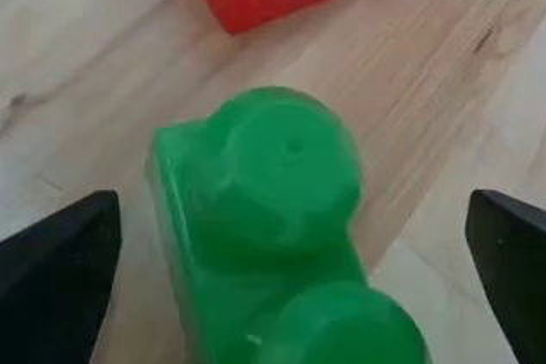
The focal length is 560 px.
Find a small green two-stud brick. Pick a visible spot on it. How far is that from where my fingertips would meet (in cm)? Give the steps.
Where the fingertips would meet: pixel (303, 210), depth ≈ 11.0 cm
Small green two-stud brick: pixel (274, 247), depth ≈ 8.6 cm
Forward = object depth - fingertip depth = 8.6 - 11.0 = -2.4 cm
Right of the fingertips ≈ -0.7 cm
Down from the fingertips ≈ 0.2 cm
Total distance = √(forward² + right² + down²) = √((-2.4)² + (-0.7)² + 0.2²) = 2.5 cm
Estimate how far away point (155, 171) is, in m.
0.099
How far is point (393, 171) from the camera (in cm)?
13.1
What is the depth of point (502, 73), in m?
0.150
